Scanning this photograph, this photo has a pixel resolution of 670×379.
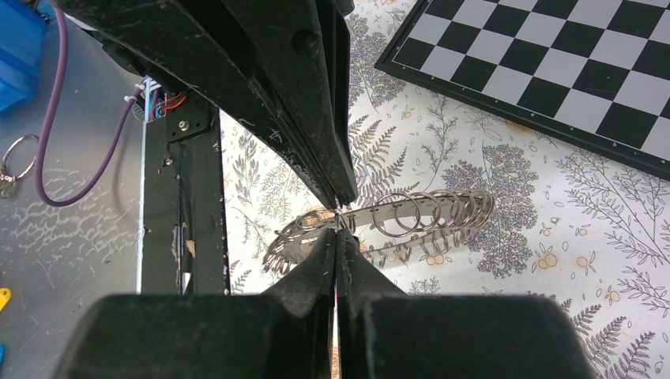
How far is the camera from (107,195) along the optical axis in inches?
19.22

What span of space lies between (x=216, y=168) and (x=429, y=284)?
29.8cm

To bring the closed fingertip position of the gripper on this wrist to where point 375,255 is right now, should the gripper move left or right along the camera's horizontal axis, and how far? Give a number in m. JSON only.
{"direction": "right", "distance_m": 0.039}

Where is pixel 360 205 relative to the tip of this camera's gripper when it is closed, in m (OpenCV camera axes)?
(0.025, -0.005, 0.220)

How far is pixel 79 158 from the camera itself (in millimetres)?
530

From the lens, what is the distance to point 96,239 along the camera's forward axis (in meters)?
0.468

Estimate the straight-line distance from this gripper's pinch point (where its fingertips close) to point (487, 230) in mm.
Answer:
227

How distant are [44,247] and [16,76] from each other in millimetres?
319

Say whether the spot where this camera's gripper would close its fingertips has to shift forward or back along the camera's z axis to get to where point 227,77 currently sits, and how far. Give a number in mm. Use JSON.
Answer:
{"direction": "back", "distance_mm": 49}

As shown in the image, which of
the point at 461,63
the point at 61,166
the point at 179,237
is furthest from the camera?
the point at 61,166

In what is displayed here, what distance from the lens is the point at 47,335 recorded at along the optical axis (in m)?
0.443

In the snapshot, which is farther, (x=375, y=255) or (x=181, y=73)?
(x=375, y=255)

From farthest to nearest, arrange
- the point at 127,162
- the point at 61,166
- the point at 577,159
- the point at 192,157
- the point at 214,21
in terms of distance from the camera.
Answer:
the point at 61,166, the point at 127,162, the point at 192,157, the point at 577,159, the point at 214,21

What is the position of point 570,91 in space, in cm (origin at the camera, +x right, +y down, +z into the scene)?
(22.0, -9.7, 32.1)

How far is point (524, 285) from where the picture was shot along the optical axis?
0.991ft

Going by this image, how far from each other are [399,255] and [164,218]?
30.5cm

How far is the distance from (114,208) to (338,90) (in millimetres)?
458

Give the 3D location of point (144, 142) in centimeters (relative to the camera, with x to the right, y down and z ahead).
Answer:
(-28.3, -7.5, 49.8)

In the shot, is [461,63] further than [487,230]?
Yes

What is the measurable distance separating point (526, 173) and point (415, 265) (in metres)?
0.141

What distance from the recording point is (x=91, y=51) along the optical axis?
60.9 centimetres

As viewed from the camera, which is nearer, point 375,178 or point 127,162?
point 375,178

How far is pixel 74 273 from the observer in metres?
0.461

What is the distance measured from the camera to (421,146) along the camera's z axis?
37.0cm

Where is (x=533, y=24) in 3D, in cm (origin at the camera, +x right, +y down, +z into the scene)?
(20.3, -17.5, 35.1)

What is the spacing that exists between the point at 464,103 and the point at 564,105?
9.2cm

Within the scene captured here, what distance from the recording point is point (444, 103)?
378 millimetres
